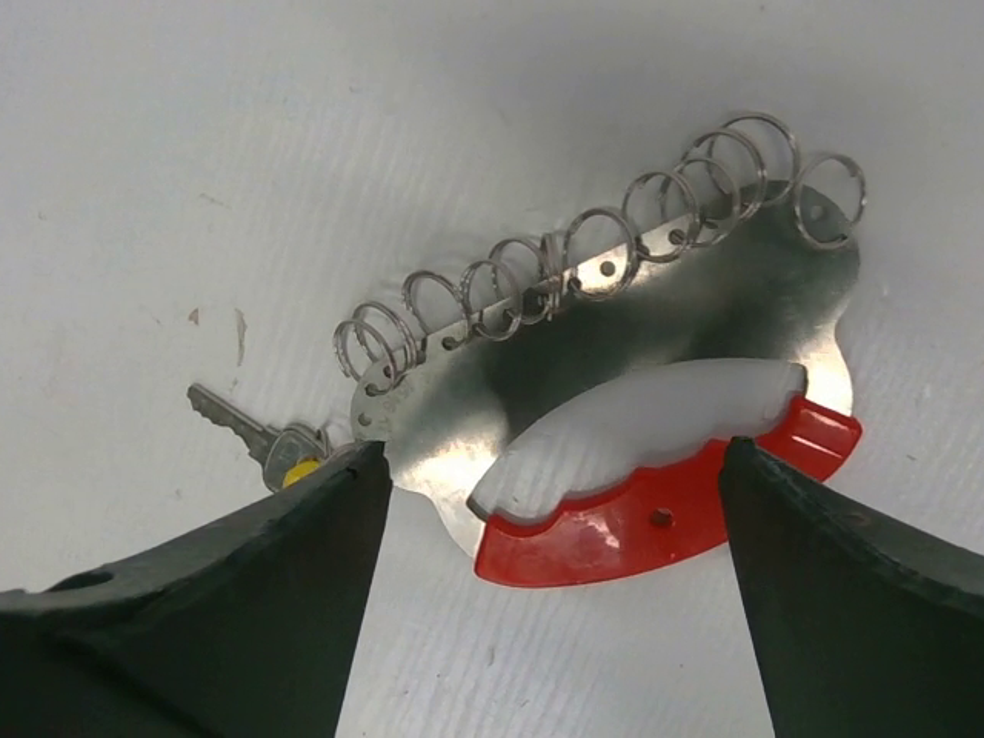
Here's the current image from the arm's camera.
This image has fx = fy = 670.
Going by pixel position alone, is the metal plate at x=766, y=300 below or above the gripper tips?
above
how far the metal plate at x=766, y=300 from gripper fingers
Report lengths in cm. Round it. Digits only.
7
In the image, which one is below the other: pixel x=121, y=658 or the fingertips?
pixel x=121, y=658
